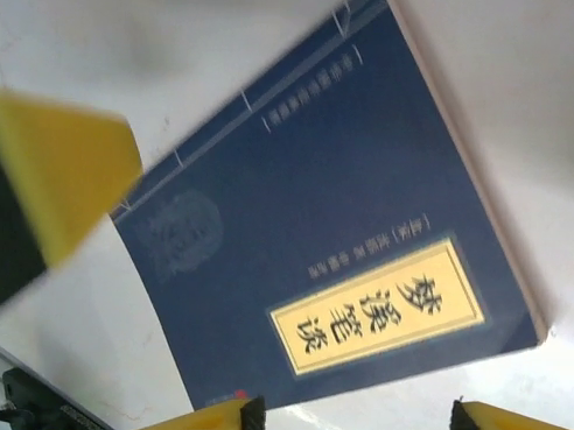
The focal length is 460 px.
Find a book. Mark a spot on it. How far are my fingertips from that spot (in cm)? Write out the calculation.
Where the fingertips would meet: at (359, 422), depth: about 9.4 cm
Book: at (331, 248), depth: about 18.7 cm
Forward = object depth - fingertip depth = 18.7 - 9.4 = 9.3 cm
Right of the fingertips: about -1.0 cm
Down from the fingertips: about -3.8 cm
Total distance = sqrt(forward^2 + right^2 + down^2) = sqrt(9.3^2 + (-1.0)^2 + (-3.8)^2) = 10.1 cm
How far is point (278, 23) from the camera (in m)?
0.17
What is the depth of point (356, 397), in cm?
20.6
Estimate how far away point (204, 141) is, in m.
0.21
